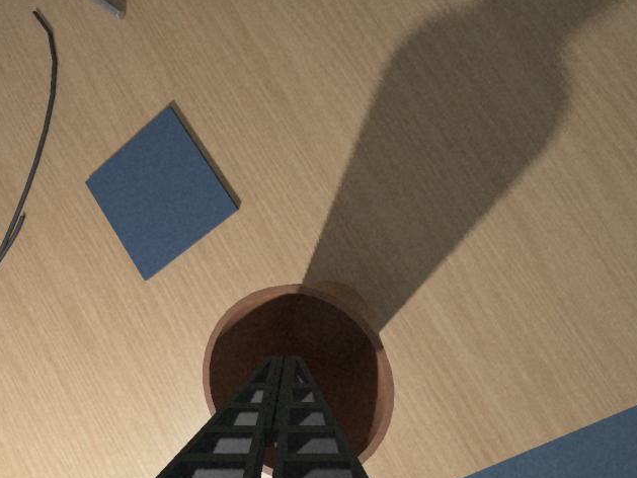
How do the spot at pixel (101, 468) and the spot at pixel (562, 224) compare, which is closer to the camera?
The spot at pixel (562, 224).

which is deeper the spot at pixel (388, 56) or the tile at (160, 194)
The tile at (160, 194).

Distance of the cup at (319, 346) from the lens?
0.201 m.

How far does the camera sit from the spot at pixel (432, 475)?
0.192 m.

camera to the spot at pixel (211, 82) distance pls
0.217 m.

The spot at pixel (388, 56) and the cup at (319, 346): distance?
0.185 m.

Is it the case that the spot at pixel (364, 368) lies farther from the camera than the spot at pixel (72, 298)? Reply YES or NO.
NO.

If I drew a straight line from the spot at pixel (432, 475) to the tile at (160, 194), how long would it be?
0.255 m.

